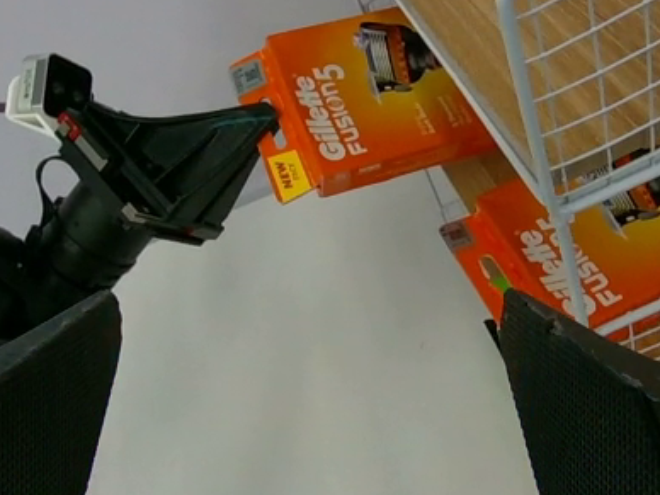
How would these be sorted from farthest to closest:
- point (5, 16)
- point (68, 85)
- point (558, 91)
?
point (5, 16) > point (68, 85) > point (558, 91)

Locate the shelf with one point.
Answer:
(657,9)

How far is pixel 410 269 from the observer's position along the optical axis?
703mm

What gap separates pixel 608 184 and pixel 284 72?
22.6 cm

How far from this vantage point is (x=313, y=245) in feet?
2.542

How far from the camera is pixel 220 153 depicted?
0.377 metres

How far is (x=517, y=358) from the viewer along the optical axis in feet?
0.457

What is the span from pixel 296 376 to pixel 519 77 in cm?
56.1

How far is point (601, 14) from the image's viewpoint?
21.4 cm

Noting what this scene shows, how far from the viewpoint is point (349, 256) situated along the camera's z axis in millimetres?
744

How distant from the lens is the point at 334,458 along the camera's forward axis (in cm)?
61.6

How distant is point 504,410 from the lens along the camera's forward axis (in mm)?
581

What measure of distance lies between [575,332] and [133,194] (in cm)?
30.7

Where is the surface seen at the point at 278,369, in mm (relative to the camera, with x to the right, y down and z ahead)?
(-54, 126, 694)

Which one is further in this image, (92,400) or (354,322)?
(354,322)

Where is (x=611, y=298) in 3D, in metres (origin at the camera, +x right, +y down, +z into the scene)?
(0.127, 0.023, 0.303)

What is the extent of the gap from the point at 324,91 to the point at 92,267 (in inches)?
6.82

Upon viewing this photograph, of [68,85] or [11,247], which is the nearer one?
[11,247]
